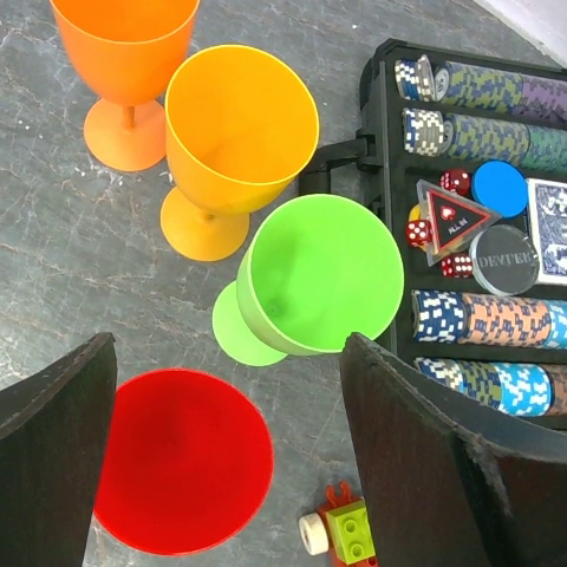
Select left or right: where is the gripper relative to the red cup @ column 189, row 454 in the picture?
1: right
2: left
1: right

Which sideways move, left or right, gets the gripper away from the green cup @ column 314, row 292?
1: right
2: left
2: left

Is it true that advancing the gripper 8 inches would make its fingertips overshoot the green cup @ column 314, row 292?
1: No
2: Yes
2: Yes

